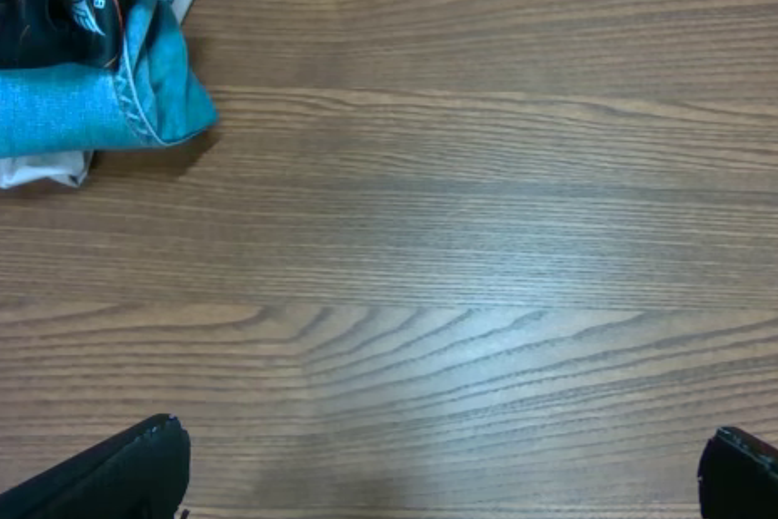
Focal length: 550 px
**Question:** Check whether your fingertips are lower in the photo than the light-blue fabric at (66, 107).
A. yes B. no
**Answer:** A.

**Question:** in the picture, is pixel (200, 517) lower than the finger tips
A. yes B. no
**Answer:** A.

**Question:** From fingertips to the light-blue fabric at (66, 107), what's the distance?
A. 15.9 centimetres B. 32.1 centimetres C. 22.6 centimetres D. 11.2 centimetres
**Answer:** B.

